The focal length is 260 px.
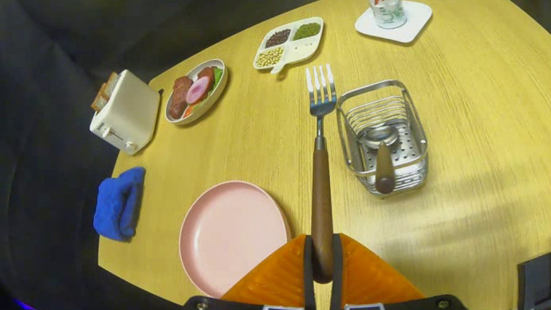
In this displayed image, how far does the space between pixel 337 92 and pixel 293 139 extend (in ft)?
0.371

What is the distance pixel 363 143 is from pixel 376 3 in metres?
0.299

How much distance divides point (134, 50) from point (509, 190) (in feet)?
3.820

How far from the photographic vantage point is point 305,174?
36.6cm

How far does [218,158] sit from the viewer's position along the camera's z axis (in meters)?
0.487

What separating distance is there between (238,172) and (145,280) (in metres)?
0.368

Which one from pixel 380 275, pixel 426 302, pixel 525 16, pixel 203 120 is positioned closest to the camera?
pixel 426 302

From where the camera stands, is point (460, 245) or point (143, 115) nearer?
point (460, 245)

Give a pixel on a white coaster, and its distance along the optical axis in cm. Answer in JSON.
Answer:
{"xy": [410, 30], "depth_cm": 36.5}

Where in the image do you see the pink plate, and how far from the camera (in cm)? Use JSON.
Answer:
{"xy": [226, 232], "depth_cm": 38.5}

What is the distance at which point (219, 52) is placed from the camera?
73.9 cm

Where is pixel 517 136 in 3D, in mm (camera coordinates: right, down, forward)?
(282, -18, 210)

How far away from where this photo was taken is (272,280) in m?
0.100

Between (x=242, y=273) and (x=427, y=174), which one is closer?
(x=427, y=174)

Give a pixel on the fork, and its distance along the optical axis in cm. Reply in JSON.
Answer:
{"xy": [321, 156], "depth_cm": 17.9}

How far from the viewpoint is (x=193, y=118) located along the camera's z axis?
0.583m

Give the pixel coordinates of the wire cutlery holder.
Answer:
[407,148]

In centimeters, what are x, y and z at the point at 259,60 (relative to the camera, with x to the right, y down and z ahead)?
(-4.2, -24.1, 55.2)

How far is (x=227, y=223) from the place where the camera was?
39.1 cm

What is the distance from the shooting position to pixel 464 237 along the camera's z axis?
0.686 ft

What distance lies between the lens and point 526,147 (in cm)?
19.8
